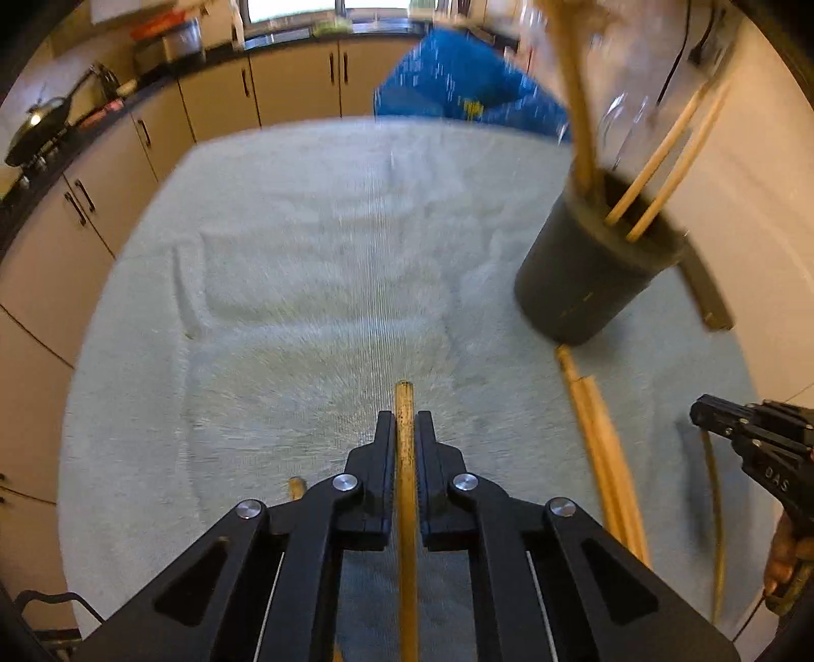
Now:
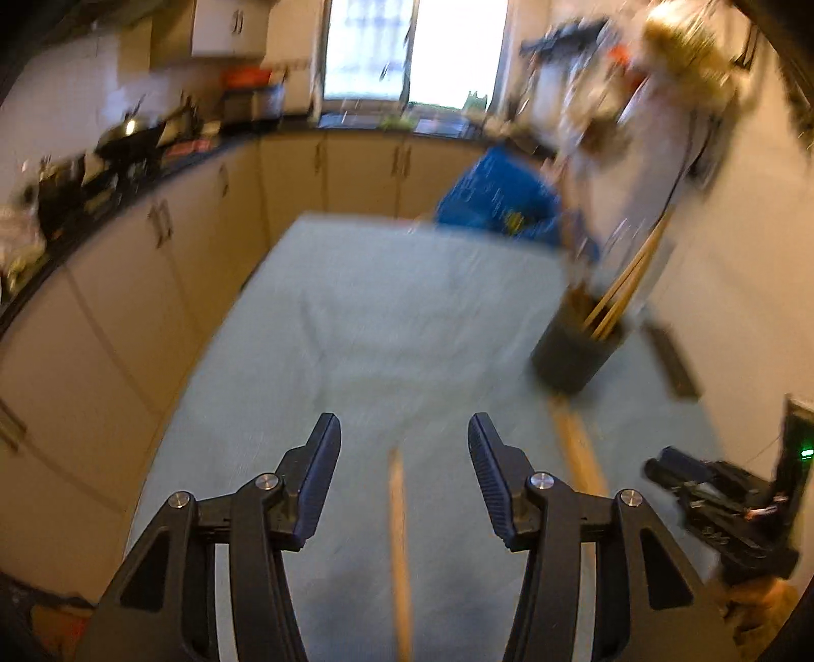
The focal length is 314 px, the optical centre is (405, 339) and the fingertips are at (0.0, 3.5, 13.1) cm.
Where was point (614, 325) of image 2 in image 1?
[654, 219]
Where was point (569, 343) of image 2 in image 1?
[592, 245]
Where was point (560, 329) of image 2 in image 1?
[576, 225]
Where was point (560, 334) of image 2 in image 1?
[577, 232]
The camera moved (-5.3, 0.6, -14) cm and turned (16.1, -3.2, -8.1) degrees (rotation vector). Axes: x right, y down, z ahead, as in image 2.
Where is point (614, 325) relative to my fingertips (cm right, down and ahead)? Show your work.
In image 1: (654, 219)
Lens distortion: too large to triangulate
Estimated depth: about 27.1 cm
Right of the camera: about 21.6 cm
Down from the camera: about -1.5 cm
Offset = (right, down, depth) - fingertips = (21.6, -1.5, 27.1) - (0.0, 3.5, 13.1) = (21.6, -5.0, 14.0) cm
Would closing now pinch that exact spot? no
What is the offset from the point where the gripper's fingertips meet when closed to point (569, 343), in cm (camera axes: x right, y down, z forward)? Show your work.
In image 1: (592, 245)
Lens distortion: large, but it has little effect on this depth
With the camera's turn undone = (592, 245) rotated by (-16.1, 3.2, 8.1) degrees = (615, 362)
Parallax in x = 615 - 569 = 46 px
Pixels from centre = 615 - 405 = 210 px
Depth = (focal length * move right - pixels from centre * move ahead) / parallax = (314 * (-5.3) - 210 * (-14)) / 46 = (-1664.2 - (-2940)) / 46 = 1275.8 / 46 = 27.7 cm
Right of the camera: about 16.0 cm
Down from the camera: about 0.4 cm
Offset = (right, down, depth) - fingertips = (16.0, 0.4, 27.7) - (0.0, 3.5, 13.1) = (16.0, -3.1, 14.6) cm
Would closing now pinch that exact spot? no
